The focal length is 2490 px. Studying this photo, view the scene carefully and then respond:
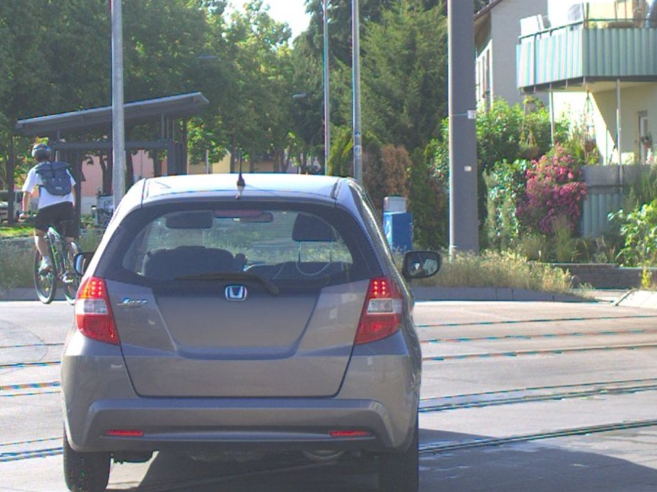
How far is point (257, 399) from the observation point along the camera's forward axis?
10.8 meters

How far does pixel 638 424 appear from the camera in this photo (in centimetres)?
1515

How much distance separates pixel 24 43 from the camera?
67.2 metres

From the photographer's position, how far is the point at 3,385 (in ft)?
58.1

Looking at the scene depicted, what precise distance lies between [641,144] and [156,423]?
108 feet

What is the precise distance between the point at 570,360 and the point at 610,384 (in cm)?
220

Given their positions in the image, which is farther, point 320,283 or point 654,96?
point 654,96

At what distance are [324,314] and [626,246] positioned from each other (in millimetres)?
29479

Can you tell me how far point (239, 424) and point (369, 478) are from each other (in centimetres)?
85

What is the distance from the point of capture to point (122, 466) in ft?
36.0

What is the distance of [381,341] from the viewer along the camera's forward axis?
36.3 ft

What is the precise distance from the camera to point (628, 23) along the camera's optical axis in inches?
1698

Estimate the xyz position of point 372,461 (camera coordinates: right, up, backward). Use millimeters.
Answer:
(194, -934, -10885)

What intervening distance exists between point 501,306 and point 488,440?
534 inches

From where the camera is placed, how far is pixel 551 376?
18.5 m

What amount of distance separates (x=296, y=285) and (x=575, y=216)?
1225 inches

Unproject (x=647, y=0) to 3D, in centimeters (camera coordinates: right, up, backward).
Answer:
(575, 442, -4544)

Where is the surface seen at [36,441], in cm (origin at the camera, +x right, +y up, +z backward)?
(-168, -112, -1429)

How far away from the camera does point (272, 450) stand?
10.9m
